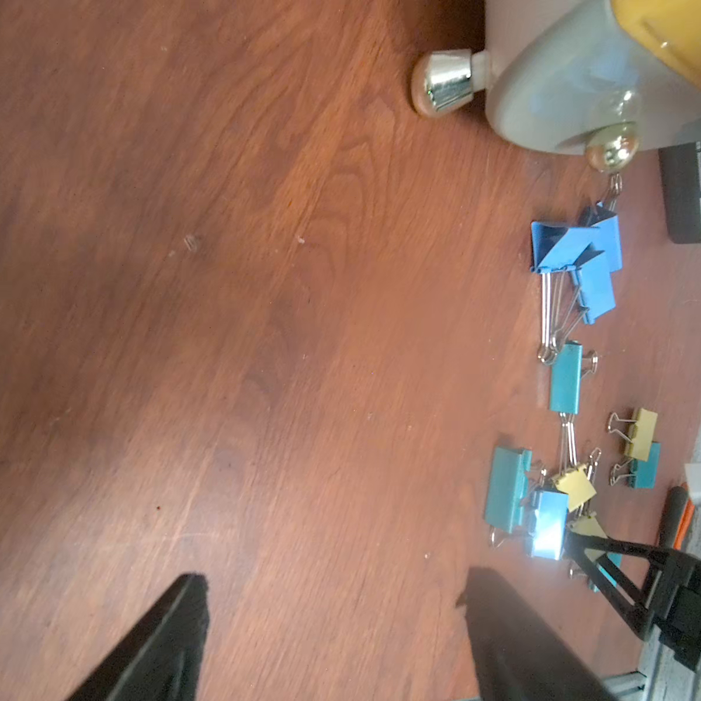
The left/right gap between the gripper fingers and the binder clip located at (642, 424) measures 31.8 centimeters to the right.
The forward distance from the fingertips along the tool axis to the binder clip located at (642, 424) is 27.6 centimeters.
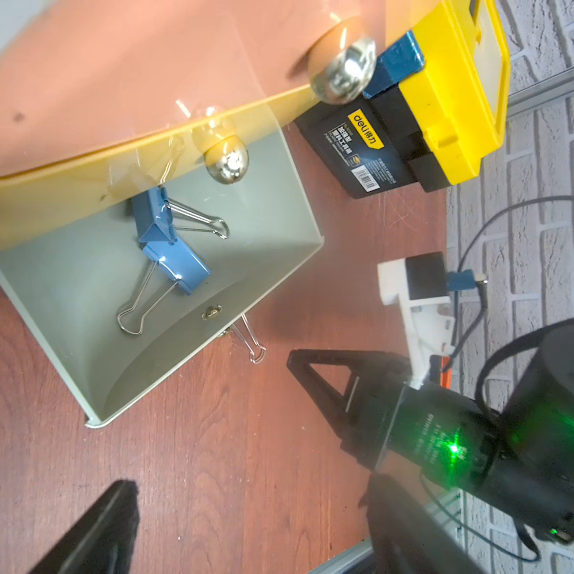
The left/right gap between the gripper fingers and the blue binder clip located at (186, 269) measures 5.8 centimeters to the left.
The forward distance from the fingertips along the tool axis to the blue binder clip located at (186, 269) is 19.0 centimeters.
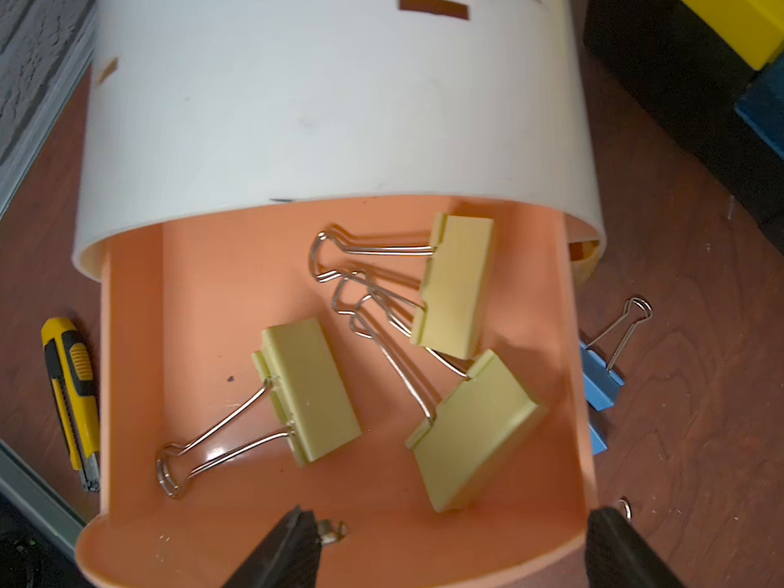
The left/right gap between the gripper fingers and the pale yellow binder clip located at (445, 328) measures 0.5 centimeters to the left.
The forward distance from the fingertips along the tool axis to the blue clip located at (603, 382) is 20.1 centimeters.
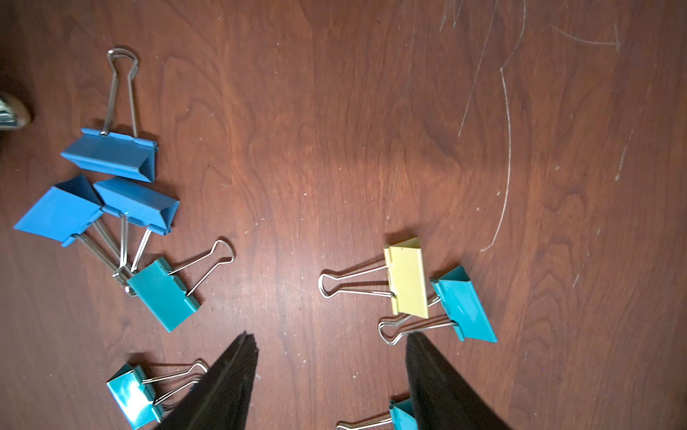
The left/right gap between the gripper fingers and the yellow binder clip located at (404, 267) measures 5.0 centimeters to the right.
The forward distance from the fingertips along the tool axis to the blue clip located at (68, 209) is 9.8 centimeters.
